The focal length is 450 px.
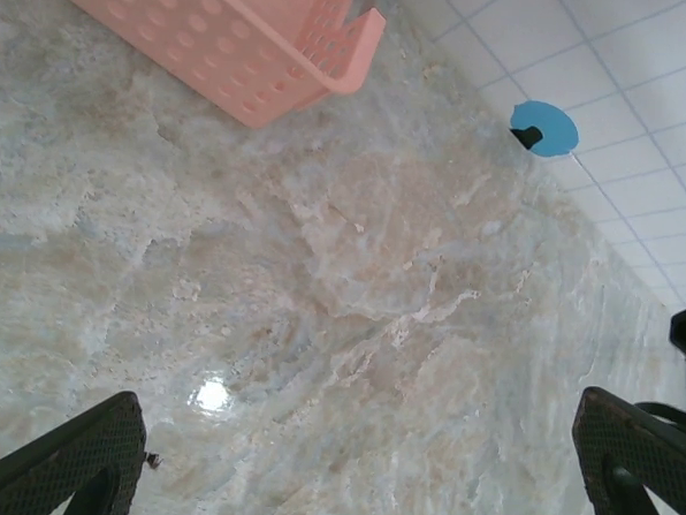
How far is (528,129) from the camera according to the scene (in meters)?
0.48

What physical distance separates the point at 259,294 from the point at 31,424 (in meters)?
0.12

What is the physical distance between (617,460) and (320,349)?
21.9 cm

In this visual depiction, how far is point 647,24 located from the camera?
0.34 meters

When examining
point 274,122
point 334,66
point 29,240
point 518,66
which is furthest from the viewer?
point 518,66

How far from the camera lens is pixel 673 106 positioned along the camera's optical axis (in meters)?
0.40

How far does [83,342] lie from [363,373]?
171 mm

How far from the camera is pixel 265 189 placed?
0.28 metres

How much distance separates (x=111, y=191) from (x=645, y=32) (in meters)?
0.40

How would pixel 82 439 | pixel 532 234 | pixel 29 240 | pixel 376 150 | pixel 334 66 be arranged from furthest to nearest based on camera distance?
pixel 532 234 > pixel 376 150 > pixel 334 66 > pixel 29 240 > pixel 82 439

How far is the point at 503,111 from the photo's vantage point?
0.46m

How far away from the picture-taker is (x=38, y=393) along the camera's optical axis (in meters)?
0.19

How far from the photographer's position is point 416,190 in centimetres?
36.8

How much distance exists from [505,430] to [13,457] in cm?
41.0

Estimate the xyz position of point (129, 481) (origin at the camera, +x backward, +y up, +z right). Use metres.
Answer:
(-0.090, -0.045, -0.043)

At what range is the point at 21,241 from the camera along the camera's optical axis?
197 millimetres

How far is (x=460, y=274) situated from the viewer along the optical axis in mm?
391

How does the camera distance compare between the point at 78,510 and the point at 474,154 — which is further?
the point at 474,154

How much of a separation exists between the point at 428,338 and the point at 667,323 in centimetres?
60.8

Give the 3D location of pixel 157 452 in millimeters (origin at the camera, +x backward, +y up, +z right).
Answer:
(-219, -95, -90)

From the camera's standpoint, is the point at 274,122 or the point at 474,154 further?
the point at 474,154

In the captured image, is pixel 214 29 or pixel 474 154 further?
pixel 474 154

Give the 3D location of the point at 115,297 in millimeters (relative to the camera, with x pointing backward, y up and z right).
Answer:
(-217, -19, -109)
